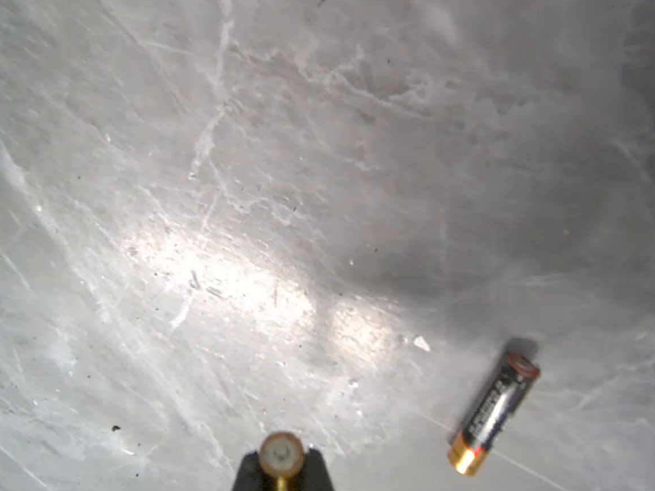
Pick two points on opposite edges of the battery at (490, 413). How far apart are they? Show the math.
Physical size: about 4.4 cm
Endpoints: (455, 469), (526, 358)
Apparent size = sqrt((526 - 455)^2 + (469 - 358)^2) = 132 px
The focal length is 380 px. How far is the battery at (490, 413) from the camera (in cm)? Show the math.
Distance from the camera = focal length * physical size / apparent size = 380 * 4.4 / 132 = 12.7 cm
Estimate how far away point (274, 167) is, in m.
0.12
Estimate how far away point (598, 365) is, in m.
0.12
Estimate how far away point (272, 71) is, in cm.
11.5
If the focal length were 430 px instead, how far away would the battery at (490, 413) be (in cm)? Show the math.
Distance from the camera = focal length * physical size / apparent size = 430 * 4.4 / 132 = 14.3 cm
